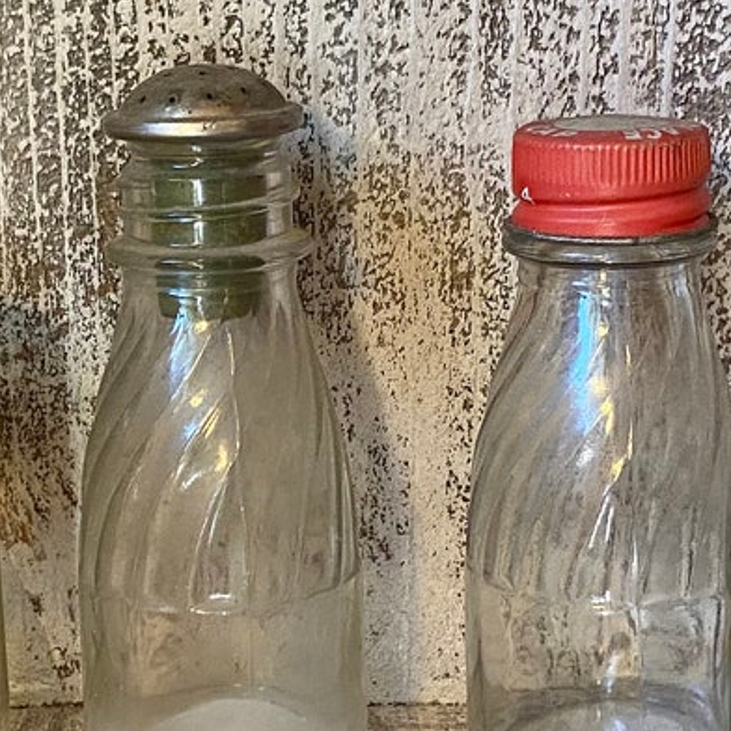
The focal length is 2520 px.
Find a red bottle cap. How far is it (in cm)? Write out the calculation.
Position in the image: (610, 176)
Endpoints: (511, 178), (707, 174)
Span in pixels = sqrt((707 - 511)^2 + (178 - 174)^2) = 196 px
Actual span: about 3.4 cm
Distance = focal length * actual span / span in pixels = 2520 * 3.4 / 196 = 43.7 cm
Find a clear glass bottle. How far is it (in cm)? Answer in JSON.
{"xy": [215, 485], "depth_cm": 48.3}
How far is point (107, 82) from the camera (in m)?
0.483
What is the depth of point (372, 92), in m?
0.485
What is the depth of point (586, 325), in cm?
47.7
